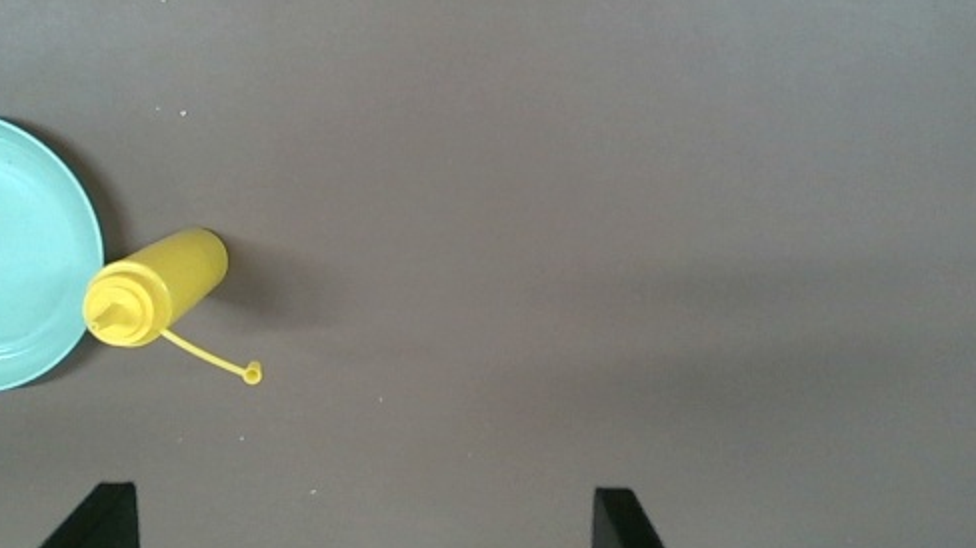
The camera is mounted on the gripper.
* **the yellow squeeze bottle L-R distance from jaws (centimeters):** left by 13.9
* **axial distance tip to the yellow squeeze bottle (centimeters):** 24.1
